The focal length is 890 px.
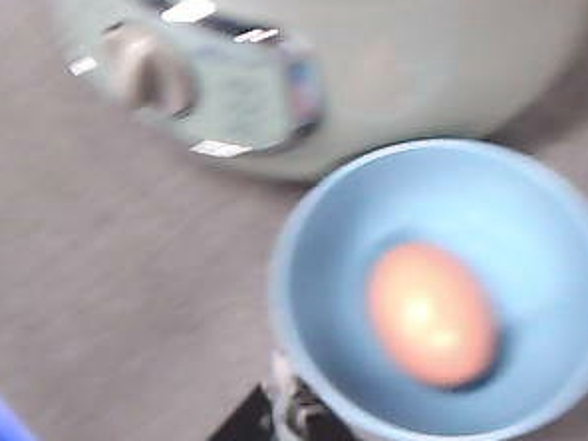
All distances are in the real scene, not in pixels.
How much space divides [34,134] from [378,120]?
179mm

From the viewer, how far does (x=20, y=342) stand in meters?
0.377

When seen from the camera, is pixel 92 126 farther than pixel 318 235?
Yes

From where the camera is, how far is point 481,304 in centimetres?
34.0

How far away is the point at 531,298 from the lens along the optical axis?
360 millimetres

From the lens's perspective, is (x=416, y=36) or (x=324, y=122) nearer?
(x=416, y=36)

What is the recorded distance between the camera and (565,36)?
363 millimetres

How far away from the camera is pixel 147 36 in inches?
12.67

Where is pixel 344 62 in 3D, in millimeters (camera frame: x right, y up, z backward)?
(18, 56, -318)

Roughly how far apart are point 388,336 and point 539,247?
7.1 centimetres

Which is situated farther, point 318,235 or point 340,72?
point 318,235

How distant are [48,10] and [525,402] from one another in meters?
0.314

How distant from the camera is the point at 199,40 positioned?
31.5 cm

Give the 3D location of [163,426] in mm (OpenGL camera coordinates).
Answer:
(-52, -82, -356)

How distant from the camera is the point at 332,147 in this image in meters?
0.358

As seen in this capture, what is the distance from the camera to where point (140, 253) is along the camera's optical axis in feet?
1.297

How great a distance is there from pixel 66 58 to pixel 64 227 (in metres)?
0.099

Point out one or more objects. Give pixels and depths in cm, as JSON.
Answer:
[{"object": "brown egg", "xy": [434, 316], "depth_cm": 33.5}, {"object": "plate", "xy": [537, 253], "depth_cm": 35.8}]
